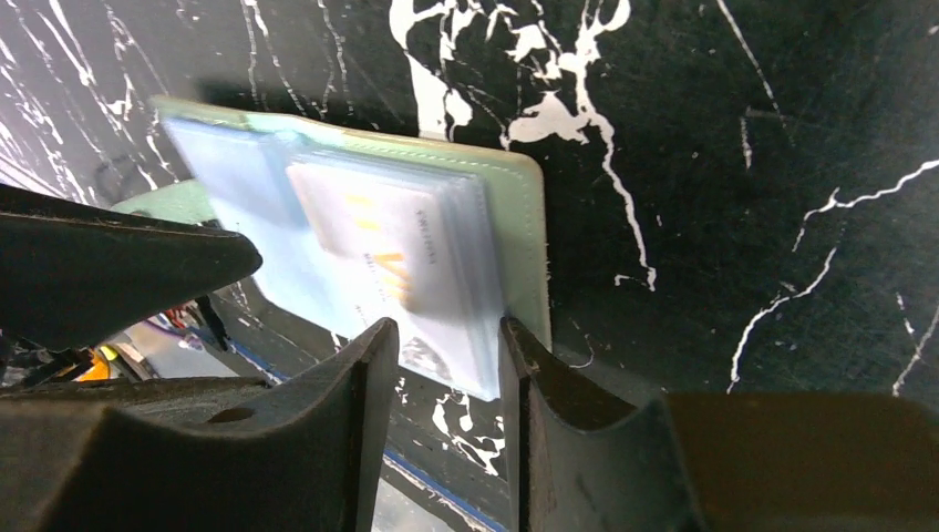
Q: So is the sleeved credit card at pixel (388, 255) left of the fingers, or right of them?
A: Confirmed: left.
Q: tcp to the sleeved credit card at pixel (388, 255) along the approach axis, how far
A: Roughly 1.6 cm ahead of the tips.
